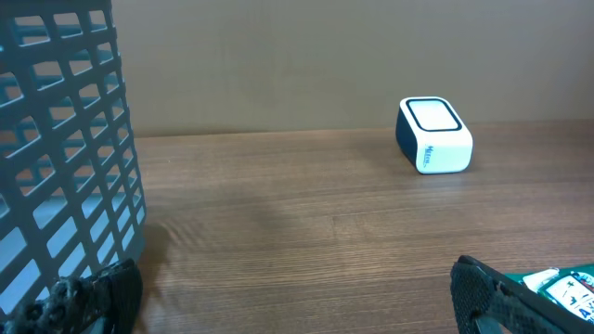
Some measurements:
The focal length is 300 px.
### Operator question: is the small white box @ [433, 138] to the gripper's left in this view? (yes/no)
no

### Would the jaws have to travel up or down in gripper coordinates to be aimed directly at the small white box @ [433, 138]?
down

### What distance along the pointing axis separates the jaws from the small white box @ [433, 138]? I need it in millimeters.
351mm

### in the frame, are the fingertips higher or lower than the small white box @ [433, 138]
lower

